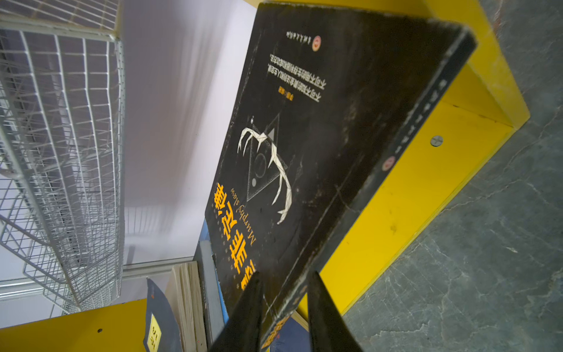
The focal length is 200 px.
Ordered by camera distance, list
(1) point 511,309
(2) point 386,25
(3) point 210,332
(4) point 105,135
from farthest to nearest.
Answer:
(3) point 210,332, (4) point 105,135, (1) point 511,309, (2) point 386,25

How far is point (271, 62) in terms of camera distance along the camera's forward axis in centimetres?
13.6

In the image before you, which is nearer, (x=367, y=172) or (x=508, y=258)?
(x=367, y=172)

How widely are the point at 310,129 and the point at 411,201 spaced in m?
0.154

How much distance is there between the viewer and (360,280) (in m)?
0.233

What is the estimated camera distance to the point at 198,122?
0.365 metres

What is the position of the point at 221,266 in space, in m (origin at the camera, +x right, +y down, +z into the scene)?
(-0.060, 0.086, 0.188)

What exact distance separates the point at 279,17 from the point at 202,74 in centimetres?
22.3

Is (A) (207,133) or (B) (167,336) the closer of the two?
(B) (167,336)

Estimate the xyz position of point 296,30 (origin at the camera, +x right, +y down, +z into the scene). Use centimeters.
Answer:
(0.7, -7.6, 11.5)

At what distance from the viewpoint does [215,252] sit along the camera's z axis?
203 mm

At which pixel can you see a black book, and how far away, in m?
(320,137), 0.096 m

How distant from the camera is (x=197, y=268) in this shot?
278 millimetres

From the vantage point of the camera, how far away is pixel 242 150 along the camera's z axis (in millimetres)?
165

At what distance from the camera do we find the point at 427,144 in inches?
7.38

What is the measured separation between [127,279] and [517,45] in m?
0.944

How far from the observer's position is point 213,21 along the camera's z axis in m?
0.265

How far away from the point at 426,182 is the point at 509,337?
4.56 inches
